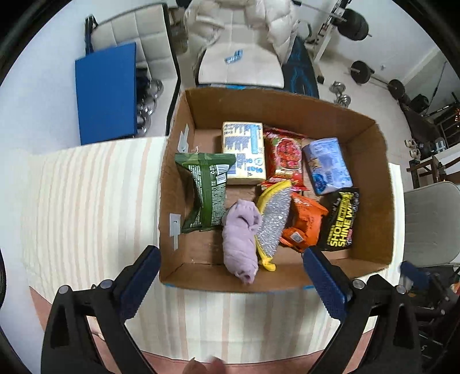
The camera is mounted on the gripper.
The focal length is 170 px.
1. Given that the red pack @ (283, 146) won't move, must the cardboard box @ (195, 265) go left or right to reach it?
right
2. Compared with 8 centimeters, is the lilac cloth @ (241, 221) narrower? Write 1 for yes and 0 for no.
1
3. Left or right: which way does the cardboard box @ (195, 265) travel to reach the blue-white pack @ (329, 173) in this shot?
right
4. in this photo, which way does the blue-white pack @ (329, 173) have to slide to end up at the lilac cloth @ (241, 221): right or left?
left
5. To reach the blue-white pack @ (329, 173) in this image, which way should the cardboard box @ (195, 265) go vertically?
up
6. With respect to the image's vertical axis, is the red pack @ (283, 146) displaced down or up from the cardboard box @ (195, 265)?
up
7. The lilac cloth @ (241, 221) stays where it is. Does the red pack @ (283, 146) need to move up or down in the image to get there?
down
